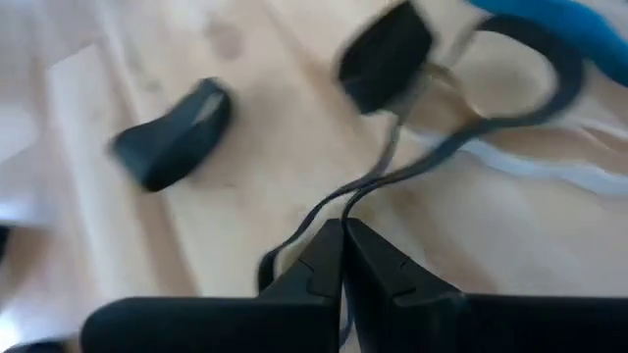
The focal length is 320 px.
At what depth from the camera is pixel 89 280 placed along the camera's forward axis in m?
0.144

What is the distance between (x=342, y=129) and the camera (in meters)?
0.145

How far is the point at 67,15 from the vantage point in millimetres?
213

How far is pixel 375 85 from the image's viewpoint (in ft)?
0.397

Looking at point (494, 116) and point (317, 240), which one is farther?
point (494, 116)

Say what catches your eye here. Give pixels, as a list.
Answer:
- thin black rubber band (510, 93)

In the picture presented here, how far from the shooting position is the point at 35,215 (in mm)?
162

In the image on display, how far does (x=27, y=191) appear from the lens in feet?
0.553

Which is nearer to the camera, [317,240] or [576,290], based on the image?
[317,240]

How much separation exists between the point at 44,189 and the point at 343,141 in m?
0.160

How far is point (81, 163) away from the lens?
168mm

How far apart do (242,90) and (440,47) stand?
0.098 metres

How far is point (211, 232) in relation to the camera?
14.0 cm

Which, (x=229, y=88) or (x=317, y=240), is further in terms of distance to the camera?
(x=229, y=88)

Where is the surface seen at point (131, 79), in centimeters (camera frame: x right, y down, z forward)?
(-10.6, -5.7, 18.1)

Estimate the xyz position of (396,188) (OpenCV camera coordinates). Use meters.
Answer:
(0.033, 0.004, 0.131)

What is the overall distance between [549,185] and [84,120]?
0.230 metres

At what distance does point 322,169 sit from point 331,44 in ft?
0.223
